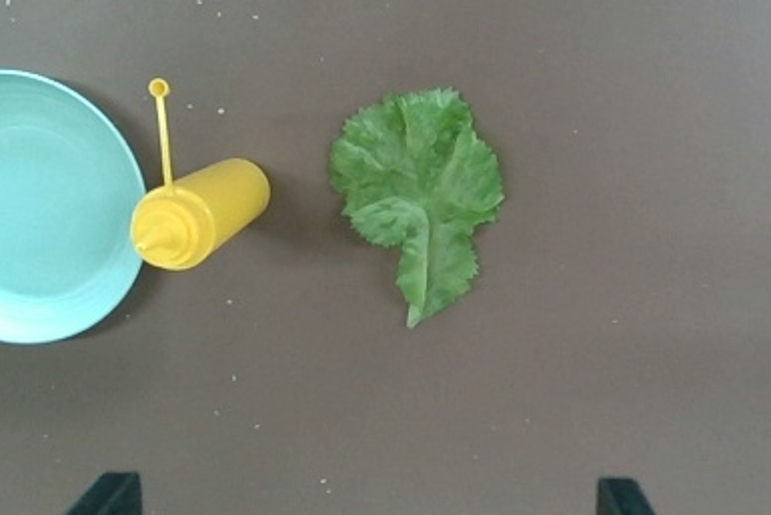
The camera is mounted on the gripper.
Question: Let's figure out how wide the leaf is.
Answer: 0.107m

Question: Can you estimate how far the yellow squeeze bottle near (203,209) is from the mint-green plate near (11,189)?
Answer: 0.228m

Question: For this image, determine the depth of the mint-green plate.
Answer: 0.566m

